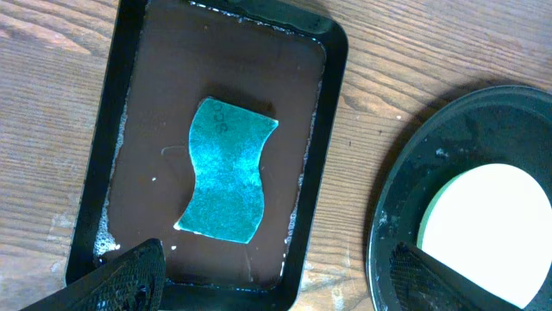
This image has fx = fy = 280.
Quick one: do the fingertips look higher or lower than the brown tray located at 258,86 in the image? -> Lower.
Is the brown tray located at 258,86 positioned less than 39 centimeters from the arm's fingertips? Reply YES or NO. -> YES.
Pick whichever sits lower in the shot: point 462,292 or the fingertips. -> Point 462,292.
